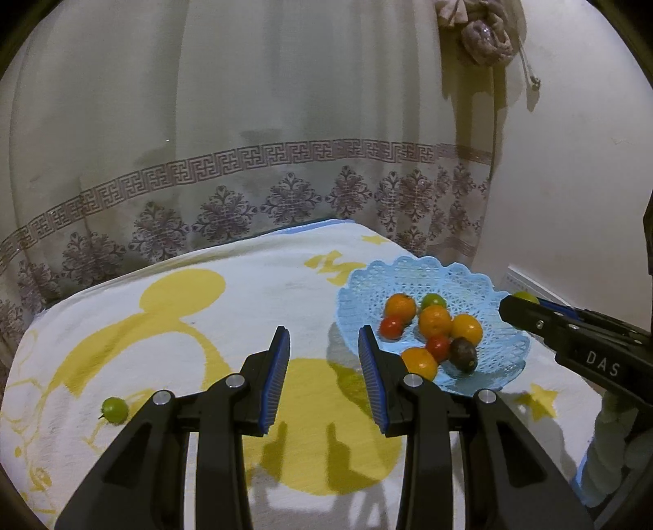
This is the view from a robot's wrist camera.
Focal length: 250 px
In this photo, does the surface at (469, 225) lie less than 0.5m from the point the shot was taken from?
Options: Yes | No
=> No
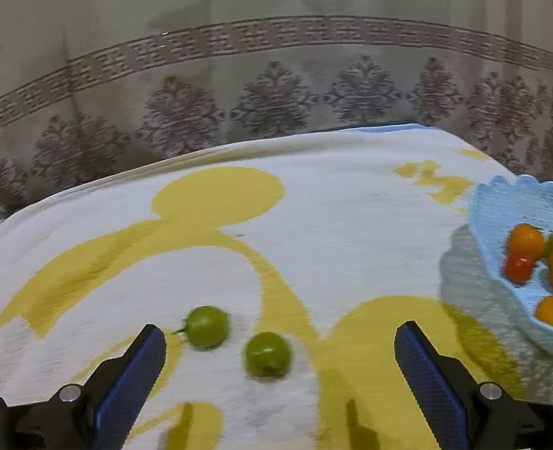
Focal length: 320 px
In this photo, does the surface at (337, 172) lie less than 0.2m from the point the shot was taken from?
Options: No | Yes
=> No
